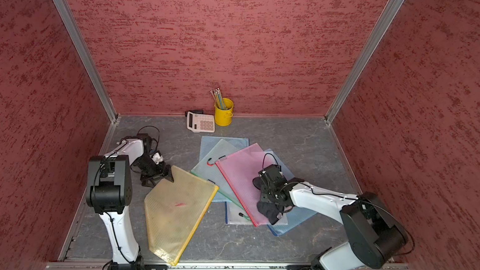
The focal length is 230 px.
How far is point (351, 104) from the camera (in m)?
1.097
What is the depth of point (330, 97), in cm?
117.1
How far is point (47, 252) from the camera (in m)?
0.778
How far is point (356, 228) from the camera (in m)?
0.454
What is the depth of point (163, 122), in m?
1.207
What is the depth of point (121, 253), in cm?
62.2
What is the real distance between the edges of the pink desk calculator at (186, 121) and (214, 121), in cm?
15.0
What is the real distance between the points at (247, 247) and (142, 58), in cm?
88.0
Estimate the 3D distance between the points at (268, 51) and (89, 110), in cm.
84.3
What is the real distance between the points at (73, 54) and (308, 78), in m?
1.037
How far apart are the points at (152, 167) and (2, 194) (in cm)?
42.0
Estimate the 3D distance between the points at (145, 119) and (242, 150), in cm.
55.0
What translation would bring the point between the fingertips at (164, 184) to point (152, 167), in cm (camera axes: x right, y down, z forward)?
-2.6, -8.6, -10.1
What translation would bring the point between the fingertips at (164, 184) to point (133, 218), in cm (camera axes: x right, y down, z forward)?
-10.6, 11.6, -7.5
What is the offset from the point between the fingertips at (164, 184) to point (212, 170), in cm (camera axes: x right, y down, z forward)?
20.3, -4.9, 5.7
